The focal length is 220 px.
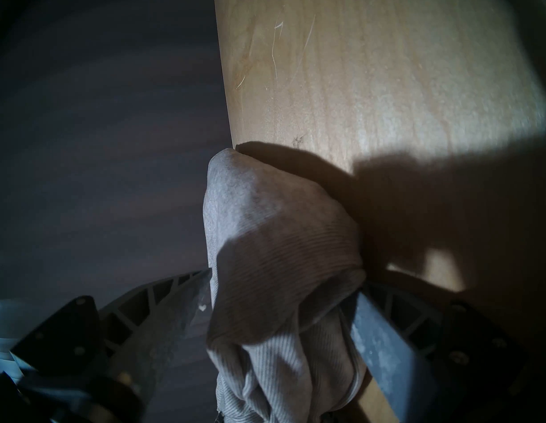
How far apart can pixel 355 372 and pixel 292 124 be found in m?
0.15

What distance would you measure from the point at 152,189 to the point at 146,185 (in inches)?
0.93

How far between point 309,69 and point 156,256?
88.1cm

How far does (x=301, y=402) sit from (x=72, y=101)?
2.954 feet

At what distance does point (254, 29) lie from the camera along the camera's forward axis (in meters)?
0.15

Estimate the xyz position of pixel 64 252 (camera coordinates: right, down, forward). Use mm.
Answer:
(-768, 150, 668)

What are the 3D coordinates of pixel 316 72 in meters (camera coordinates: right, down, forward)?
(0.022, -0.069, 0.102)

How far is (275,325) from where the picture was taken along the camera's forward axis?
0.08 meters

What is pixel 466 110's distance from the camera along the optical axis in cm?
4.8

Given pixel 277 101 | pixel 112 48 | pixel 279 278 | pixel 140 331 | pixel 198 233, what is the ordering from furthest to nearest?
pixel 198 233, pixel 112 48, pixel 277 101, pixel 279 278, pixel 140 331

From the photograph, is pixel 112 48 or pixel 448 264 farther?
pixel 112 48

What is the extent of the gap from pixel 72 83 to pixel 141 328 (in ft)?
2.84

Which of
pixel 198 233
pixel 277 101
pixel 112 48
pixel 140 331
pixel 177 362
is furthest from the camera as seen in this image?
pixel 177 362

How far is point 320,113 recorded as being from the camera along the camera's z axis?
4.25 inches

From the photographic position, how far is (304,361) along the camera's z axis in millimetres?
87

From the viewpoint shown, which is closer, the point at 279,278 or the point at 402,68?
the point at 402,68

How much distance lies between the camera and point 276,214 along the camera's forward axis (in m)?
0.10

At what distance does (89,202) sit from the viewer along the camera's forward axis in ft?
2.17

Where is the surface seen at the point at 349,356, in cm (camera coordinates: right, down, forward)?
(3.9, 7.3, 10.1)

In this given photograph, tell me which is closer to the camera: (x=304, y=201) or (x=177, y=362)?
(x=304, y=201)

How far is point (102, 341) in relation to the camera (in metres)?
0.05

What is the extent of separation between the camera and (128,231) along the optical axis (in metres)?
0.74

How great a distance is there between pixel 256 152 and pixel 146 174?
2.143 feet
